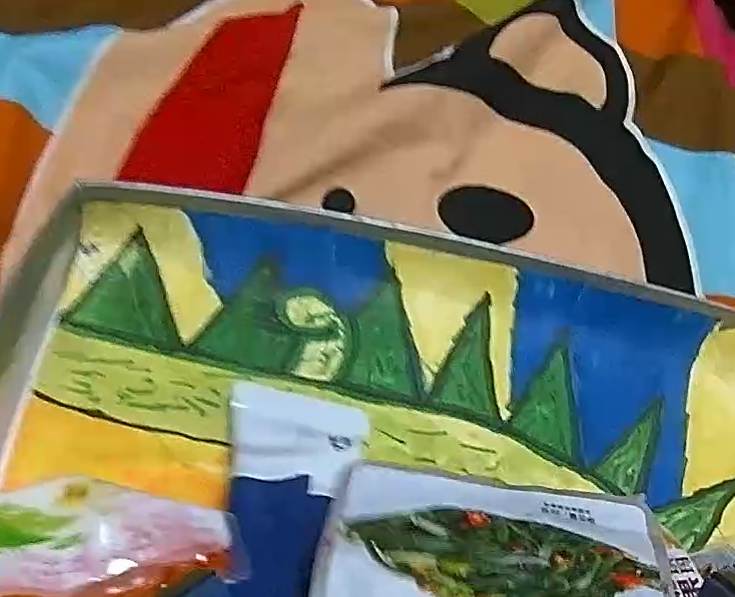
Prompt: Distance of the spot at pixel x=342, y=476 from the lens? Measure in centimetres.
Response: Approximately 21.6 cm

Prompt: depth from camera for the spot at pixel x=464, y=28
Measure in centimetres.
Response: Approximately 34.8 cm

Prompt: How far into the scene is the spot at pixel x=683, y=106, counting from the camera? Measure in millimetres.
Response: Approximately 366 mm

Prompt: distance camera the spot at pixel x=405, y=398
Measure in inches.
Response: Approximately 10.0 in

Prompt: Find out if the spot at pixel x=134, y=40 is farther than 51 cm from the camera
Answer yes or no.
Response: No

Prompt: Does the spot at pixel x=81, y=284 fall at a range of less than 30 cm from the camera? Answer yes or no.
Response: Yes

